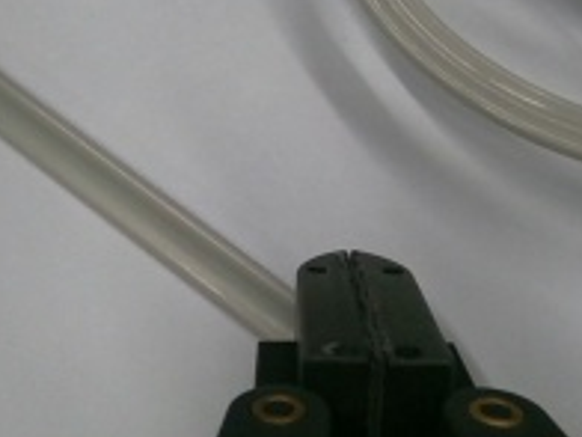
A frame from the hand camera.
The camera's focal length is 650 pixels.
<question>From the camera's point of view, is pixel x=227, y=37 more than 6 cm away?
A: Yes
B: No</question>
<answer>A</answer>
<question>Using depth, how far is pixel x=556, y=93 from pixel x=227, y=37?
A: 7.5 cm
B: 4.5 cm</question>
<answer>A</answer>
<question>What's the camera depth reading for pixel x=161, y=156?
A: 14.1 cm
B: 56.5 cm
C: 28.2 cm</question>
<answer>A</answer>
